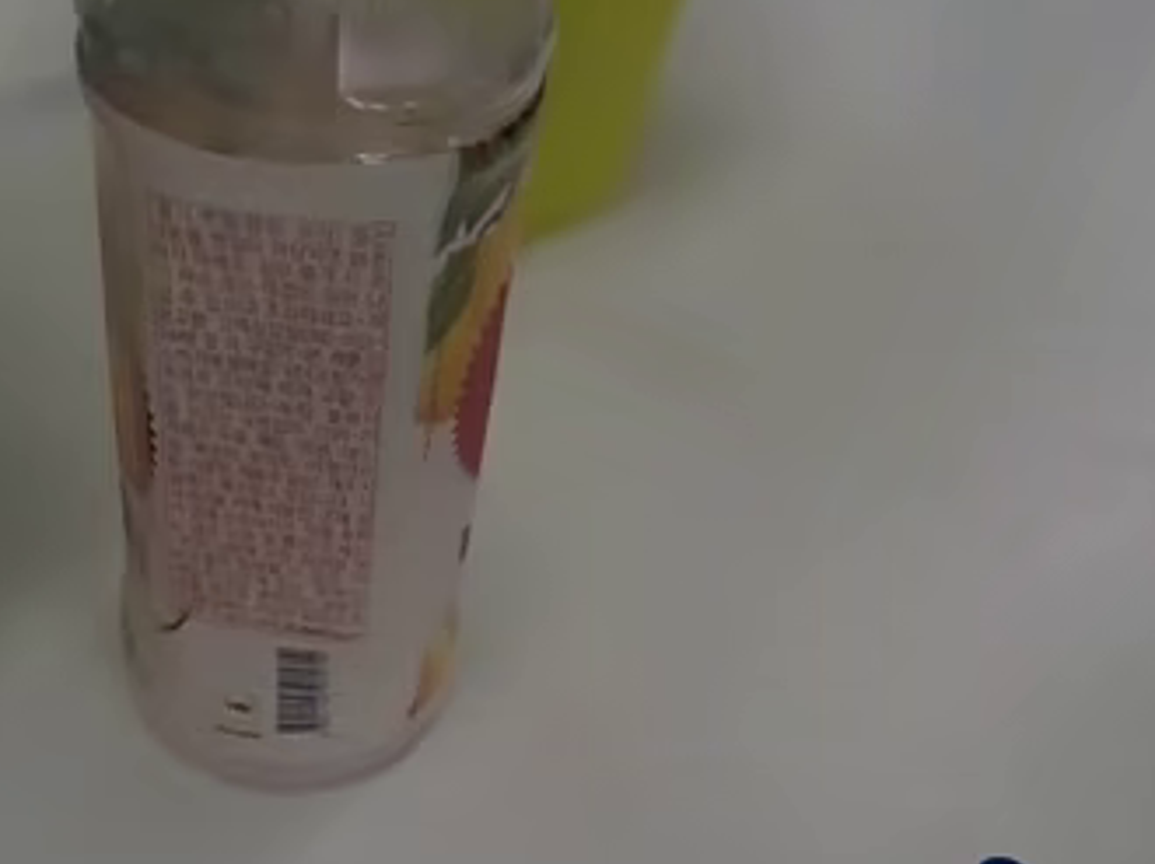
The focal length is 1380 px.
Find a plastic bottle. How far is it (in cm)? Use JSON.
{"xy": [313, 155], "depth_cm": 17.7}
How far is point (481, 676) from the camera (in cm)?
29.6
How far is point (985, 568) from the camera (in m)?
0.337
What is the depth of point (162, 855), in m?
0.257
